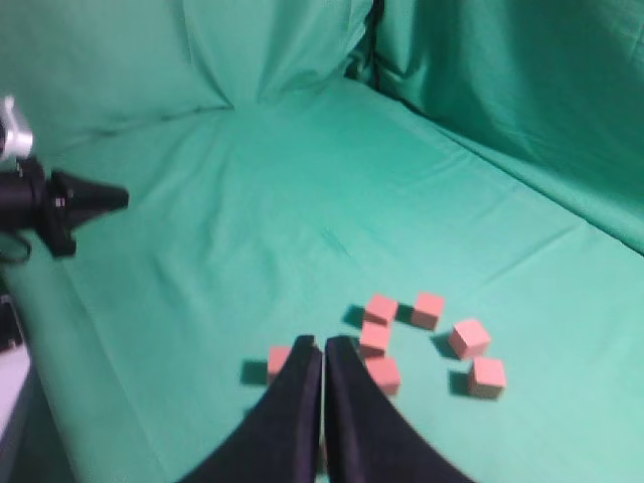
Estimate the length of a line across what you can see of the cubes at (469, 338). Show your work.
True size: about 4.3 cm
Edges: (450, 345), (487, 333)
Size in pixels = sqrt((487 - 450)^2 + (345 - 333)^2) = 39 px
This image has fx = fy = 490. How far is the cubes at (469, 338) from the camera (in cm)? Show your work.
Depth = focal length * true size / size in pixels = 490 * 4.3 / 39 = 54.0 cm
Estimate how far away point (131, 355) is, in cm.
52.9
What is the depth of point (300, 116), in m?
0.976
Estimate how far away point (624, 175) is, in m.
0.735
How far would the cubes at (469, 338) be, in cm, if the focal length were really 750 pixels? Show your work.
Depth = focal length * true size / size in pixels = 750 * 4.3 / 39 = 82.7 cm
